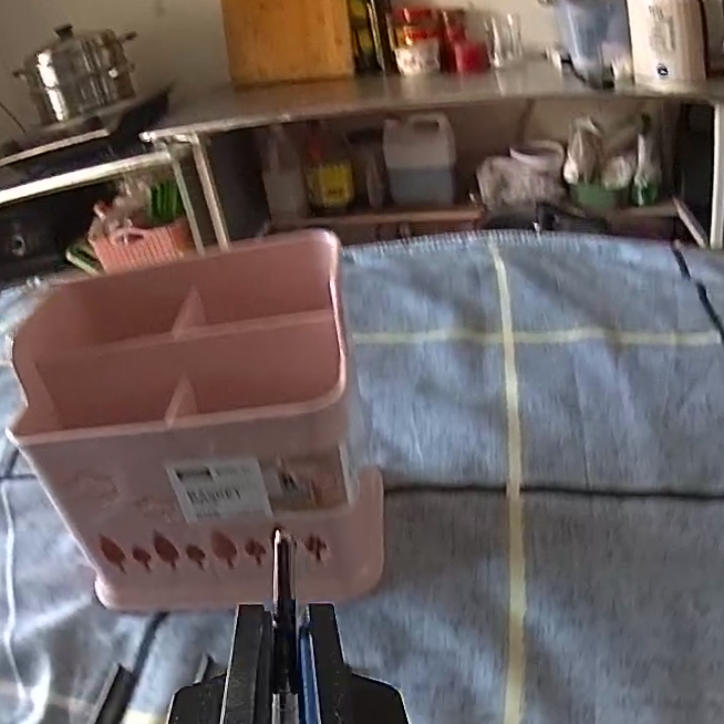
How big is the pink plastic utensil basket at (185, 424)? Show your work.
Actual size ≈ 16.8 cm
Edge pixels: (161, 265), (222, 606)
Size in the image = √((222 − 161)² + (606 − 265)²) = 346 px
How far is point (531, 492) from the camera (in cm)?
33.3
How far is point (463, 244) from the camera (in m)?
0.56
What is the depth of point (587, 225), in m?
1.24
